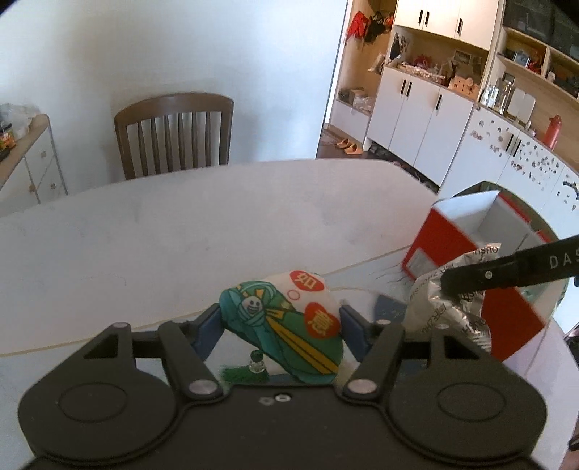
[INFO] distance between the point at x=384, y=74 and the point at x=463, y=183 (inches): 50
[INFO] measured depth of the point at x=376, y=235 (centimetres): 41
